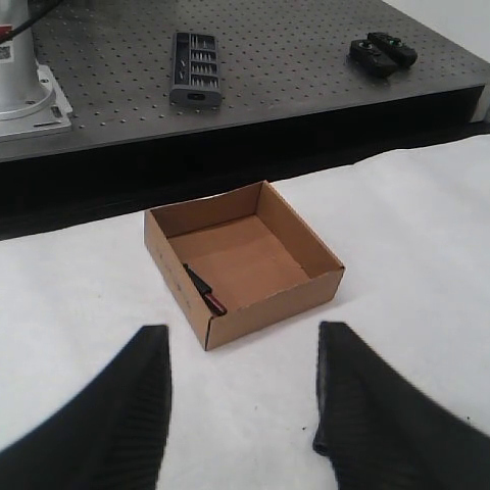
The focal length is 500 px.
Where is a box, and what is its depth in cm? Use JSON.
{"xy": [178, 263], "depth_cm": 45.7}
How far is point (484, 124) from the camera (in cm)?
87.1
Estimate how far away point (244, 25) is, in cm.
87.9
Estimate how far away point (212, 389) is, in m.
0.426
